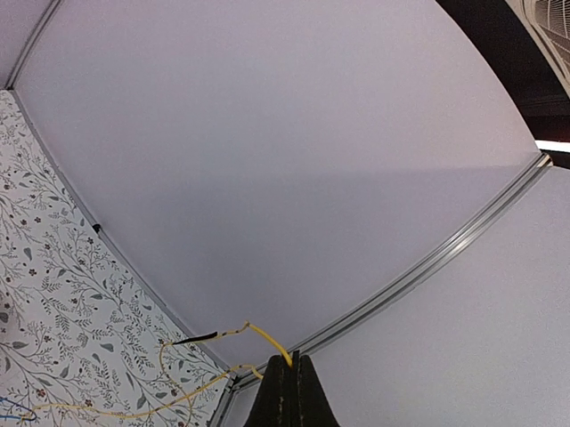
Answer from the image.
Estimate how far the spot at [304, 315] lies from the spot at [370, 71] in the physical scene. My estimate is 0.543 m.
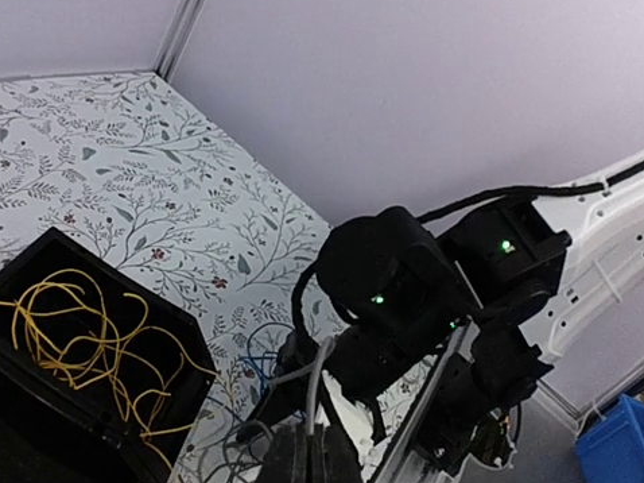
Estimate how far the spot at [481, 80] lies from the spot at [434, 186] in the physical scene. My estimate is 0.178 m.
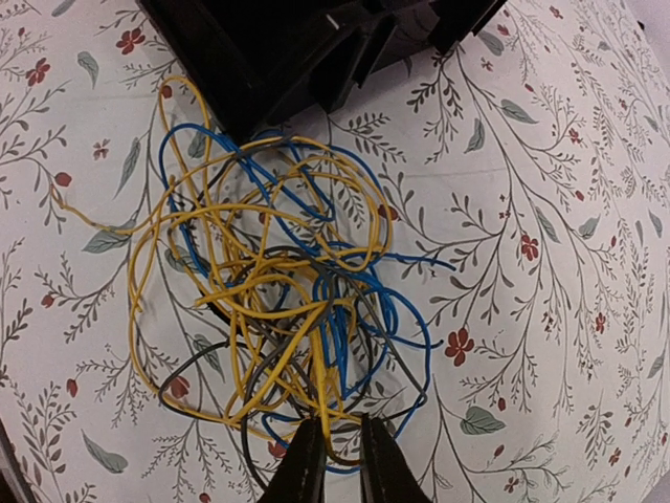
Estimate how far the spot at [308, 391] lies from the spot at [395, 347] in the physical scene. My estimate is 0.048 m.
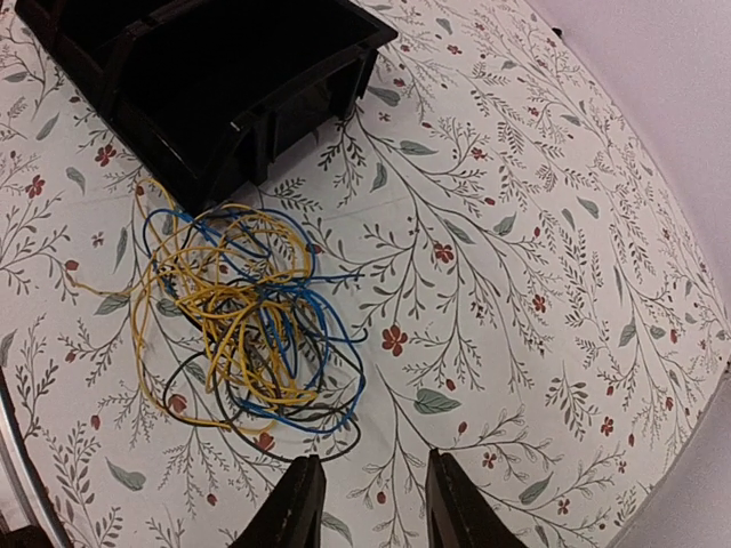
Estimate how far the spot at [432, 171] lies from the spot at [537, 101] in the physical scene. My estimate is 0.189 m.
